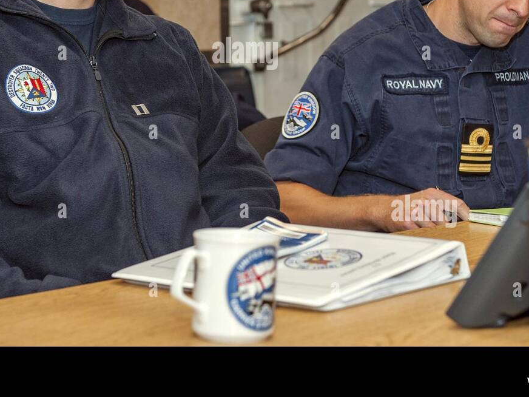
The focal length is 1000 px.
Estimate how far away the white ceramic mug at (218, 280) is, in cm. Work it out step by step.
Edge pixels: (225, 228), (225, 344)
Real size ≈ 10.3 cm
Size in pixels = 344 − 228 = 116 px
Depth = focal length × real size ÷ size in pixels = 1000 × 10.3 ÷ 116 = 88.8 cm
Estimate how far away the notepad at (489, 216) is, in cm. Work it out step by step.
Edge pixels: (468, 219), (508, 217)
Real size ≈ 6.4 cm
Size in pixels = √((508 − 468)² + (219 − 217)²) = 40 px
Depth = focal length × real size ÷ size in pixels = 1000 × 6.4 ÷ 40 = 160.0 cm
